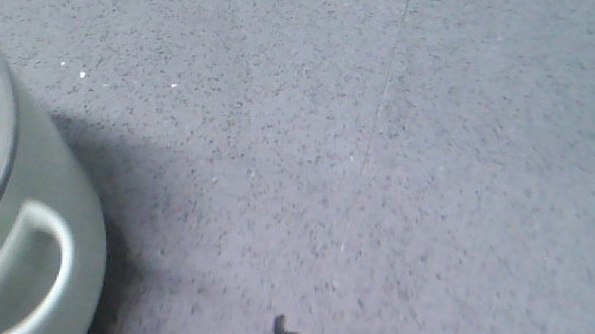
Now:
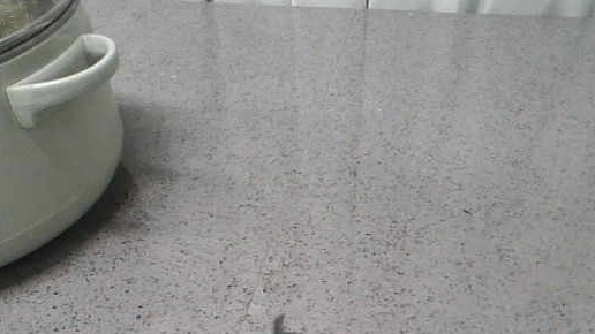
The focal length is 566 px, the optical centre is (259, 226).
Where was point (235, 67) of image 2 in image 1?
[255, 69]
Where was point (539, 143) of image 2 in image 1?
out of view
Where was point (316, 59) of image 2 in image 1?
[362, 57]
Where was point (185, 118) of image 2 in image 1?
[188, 170]
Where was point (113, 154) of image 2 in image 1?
[90, 300]
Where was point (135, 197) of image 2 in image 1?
[125, 325]
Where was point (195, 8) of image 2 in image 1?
out of view
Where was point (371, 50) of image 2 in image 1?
[438, 41]
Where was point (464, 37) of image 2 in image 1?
[566, 21]
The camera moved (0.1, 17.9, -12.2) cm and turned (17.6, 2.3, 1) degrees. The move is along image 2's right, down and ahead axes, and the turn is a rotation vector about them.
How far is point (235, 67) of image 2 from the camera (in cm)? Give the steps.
In image 1: (255, 69)
Lens distortion: small
Corrected for the turn = (255, 69) rotated by (-17.6, -2.3, -1) degrees = (231, 247)
Disparity in y = 247 - 67 = 180 px
Pixels from centre = 247 - 226 = 21 px
Depth = (focal length * move down - pixels from centre * move ahead) / disparity = (566 * 17.9 - 21 * (-12.2)) / 180 = (10131.4 - (-256.2)) / 180 = 10387.6 / 180 = 57.7 cm
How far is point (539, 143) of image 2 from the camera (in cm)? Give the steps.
In image 1: out of view, so can't triangulate
Estimated depth: about 44.6 cm
